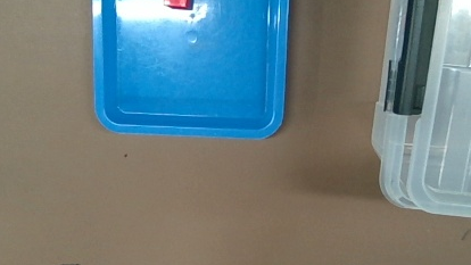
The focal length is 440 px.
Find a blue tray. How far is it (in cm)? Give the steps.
Location: (198, 71)
Opposite edges: (92, 8), (287, 11)
Size in pixels = √((287 - 92)² + (11 - 8)²) = 195 px
Physical size ≈ 26.2 cm
Depth = focal length · physical size / size in pixels = 440 · 26.2 / 195 = 59.1 cm
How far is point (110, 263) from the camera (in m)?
0.687
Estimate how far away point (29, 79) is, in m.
0.641
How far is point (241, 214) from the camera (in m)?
0.662
